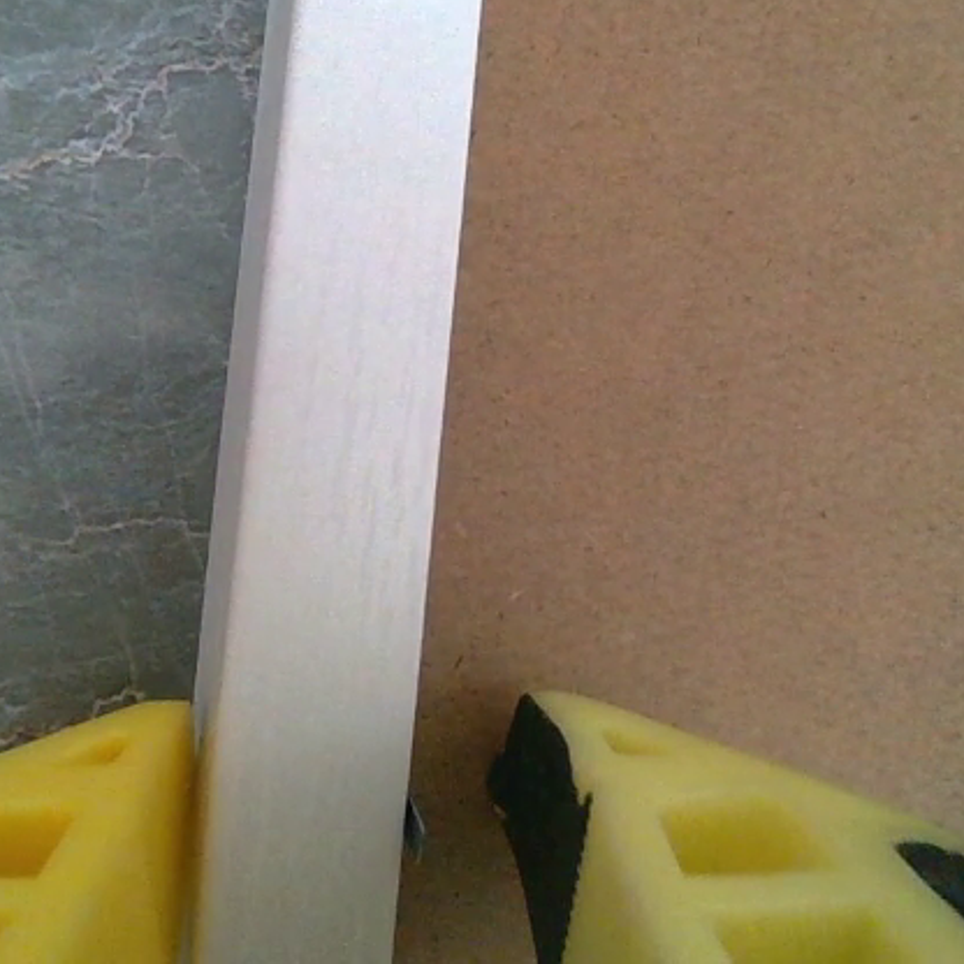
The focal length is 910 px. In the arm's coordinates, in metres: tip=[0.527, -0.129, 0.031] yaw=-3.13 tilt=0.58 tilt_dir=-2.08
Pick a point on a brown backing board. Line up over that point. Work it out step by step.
Brown backing board: at (779, 490)
Spot straight below the gripper: (375, 747)
Gap right in the picture: about 0.054 m
Gap up in the picture: about 0.024 m
Picture right, in the arm's axes = (cos(yaw), sin(yaw)) = (cos(-3.13), sin(-3.13)) = (-1.000, -0.012)
Picture up, in the arm's axes = (-sin(yaw), cos(yaw)) = (0.012, -1.000)
Move = gap right * picture right + gap up * picture up = 0.054 * (-1.000, -0.012) + 0.024 * (0.012, -1.000) = (-0.054, -0.025) m
Target = tip + move = (0.527, -0.129) + (-0.054, -0.025) = (0.473, -0.154) m
Distance to move = sqrt((-0.054)^2 + (-0.025)^2) = 0.060 m
Lined up to begin with (within 0.02 m)? 0.060 >= 0.02, so no
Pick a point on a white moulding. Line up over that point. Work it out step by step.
White moulding: at (337, 383)
Spot straight below the gripper: (375, 747)
Gap right in the picture: about -0.007 m
Gap up in the picture: about 0.037 m
Picture right, in the arm's axes = (cos(yaw), sin(yaw)) = (cos(-3.13), sin(-3.13)) = (-1.000, -0.012)
Picture up, in the arm's axes = (-sin(yaw), cos(yaw)) = (0.012, -1.000)
Move = gap right * picture right + gap up * picture up = -0.007 * (-1.000, -0.012) + 0.037 * (0.012, -1.000) = (0.007, -0.037) m
Target = tip + move = (0.527, -0.129) + (0.007, -0.037) = (0.534, -0.166) m
Distance to move = sqrt(0.007^2 + (-0.037)^2) = 0.038 m
Lined up to begin with (within 0.02 m)? 0.038 >= 0.02, so no
